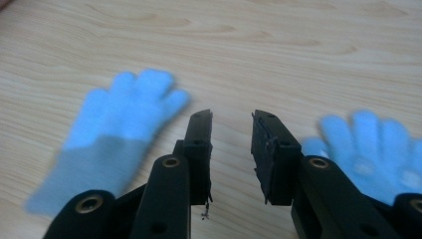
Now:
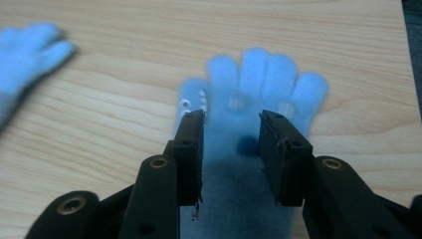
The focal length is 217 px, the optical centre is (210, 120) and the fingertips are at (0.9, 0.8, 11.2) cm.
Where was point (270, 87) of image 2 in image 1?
[390, 153]
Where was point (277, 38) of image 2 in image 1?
[379, 99]
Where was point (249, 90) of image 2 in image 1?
[370, 154]
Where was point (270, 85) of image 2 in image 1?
[389, 151]
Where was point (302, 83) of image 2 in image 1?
[416, 149]
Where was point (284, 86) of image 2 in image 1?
[401, 152]
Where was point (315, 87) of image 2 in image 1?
out of view
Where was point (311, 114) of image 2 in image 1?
out of view
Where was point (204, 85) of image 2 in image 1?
[323, 145]
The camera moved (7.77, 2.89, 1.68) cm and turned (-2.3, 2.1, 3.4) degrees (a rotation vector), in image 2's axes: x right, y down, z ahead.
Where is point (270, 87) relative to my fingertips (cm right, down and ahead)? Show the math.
Match in image 1: (390, 153)
Lens distortion: small
With the camera's turn undone = (390, 153) rotated by (2.3, -2.1, -3.4) degrees = (378, 133)
Shift in x = 378 - 270 = 108 px
Pixels from centre = 378 - 210 = 168 px
Depth = (focal length * move right - pixels from centre * move ahead) / shift = (217 * 7.77 - 168 * 1.68) / 108 = (1686.09 - 282.24) / 108 = 1403.85 / 108 = 13.0 cm
Right of the camera = (x - centre x) * depth / focal length = (270 - 210) * 13.0 / 217 = 3.6 cm
Down from the camera = (y - centre y) * depth / focal length = (87 - 120) * 13.0 / 217 = -2.0 cm
Offset = (right, down, depth) - fingertips = (3.6, -2.0, 13.0) - (0.9, 0.8, 11.2) = (2.7, -2.8, 1.8) cm
Between the fingers? no
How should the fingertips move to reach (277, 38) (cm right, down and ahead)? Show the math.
Match in image 1: (379, 99)
Lens distortion: small
With the camera's turn undone = (379, 99) rotated by (2.3, -2.1, -3.4) degrees = (366, 81)
Shift in x = 366 - 277 = 89 px
Pixels from centre = 366 - 210 = 156 px
Depth = (focal length * move right - pixels from centre * move ahead) / shift = (217 * 7.77 - 156 * 1.68) / 89 = (1686.09 - 262.08) / 89 = 1424.01 / 89 = 16.0 cm
Right of the camera = (x - centre x) * depth / focal length = (277 - 210) * 16.0 / 217 = 4.9 cm
Down from the camera = (y - centre y) * depth / focal length = (38 - 120) * 16.0 / 217 = -6.0 cm
Offset = (right, down, depth) - fingertips = (4.9, -6.0, 16.0) - (0.9, 0.8, 11.2) = (4.0, -6.8, 4.8) cm
Between the fingers? no
